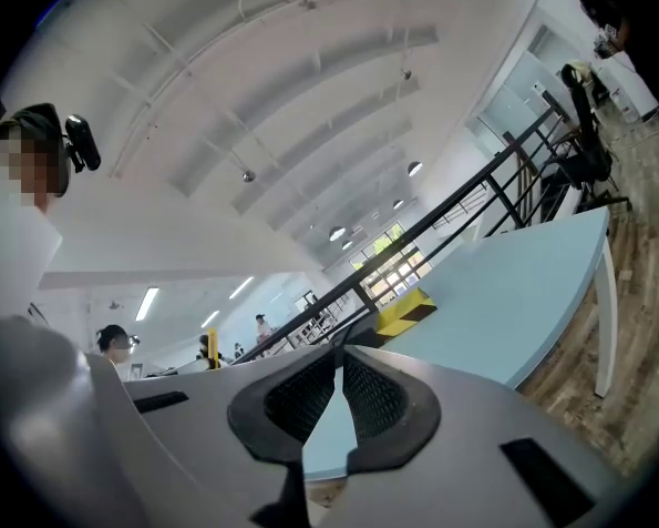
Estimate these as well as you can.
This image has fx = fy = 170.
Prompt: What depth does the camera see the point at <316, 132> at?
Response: 297.2 centimeters, roughly.

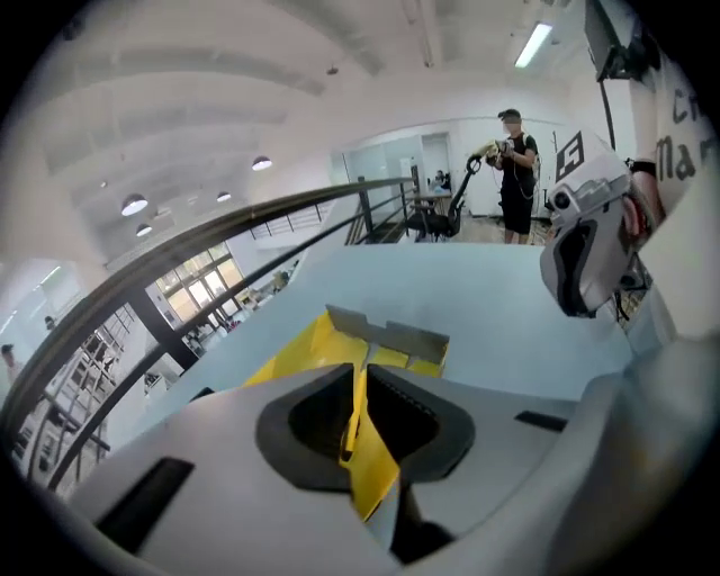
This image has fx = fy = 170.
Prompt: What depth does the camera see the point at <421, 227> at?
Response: 164.8 centimeters, roughly.

